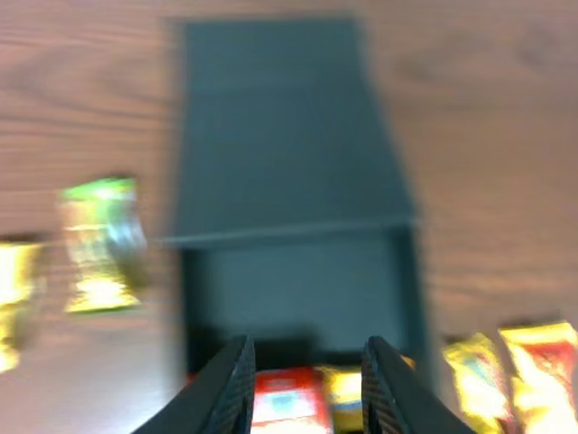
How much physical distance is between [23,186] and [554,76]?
0.56m

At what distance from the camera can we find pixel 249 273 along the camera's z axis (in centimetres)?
36.9

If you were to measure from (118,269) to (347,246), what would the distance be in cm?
21.0

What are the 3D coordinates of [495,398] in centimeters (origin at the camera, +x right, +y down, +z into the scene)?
(18.5, 16.3, 34.0)

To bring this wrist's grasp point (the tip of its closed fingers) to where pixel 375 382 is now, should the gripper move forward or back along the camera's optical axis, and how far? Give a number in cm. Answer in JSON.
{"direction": "back", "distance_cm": 1.8}

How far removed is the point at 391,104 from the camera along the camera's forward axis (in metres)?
0.41

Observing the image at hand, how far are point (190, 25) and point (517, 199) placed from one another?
0.38m

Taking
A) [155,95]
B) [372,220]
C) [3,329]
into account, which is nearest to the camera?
[372,220]

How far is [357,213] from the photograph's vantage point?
303 millimetres

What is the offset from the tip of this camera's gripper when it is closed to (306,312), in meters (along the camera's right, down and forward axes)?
(0.014, 0.056, 0.271)

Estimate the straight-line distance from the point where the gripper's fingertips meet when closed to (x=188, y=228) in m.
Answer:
0.22

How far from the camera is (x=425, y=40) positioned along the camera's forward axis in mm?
419

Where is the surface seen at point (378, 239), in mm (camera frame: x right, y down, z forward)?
(88, 22, 380)

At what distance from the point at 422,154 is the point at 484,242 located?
0.11 meters

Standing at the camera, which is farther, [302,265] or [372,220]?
[302,265]

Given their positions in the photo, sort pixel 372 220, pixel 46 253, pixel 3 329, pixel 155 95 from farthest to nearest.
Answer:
pixel 155 95 > pixel 46 253 > pixel 3 329 > pixel 372 220

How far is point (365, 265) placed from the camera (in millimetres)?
375

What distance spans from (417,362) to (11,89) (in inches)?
18.12

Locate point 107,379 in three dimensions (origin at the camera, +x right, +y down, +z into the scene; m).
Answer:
(-0.160, 0.144, 0.351)

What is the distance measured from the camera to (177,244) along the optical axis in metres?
0.29

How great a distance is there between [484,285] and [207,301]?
27.0cm

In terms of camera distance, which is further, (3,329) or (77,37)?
(77,37)

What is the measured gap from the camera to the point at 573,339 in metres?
0.38

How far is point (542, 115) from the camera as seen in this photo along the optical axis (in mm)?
412

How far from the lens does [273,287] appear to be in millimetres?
368

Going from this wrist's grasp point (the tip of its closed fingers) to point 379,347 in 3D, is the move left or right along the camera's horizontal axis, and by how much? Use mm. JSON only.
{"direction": "right", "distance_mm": 17}

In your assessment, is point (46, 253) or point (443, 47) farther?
point (443, 47)
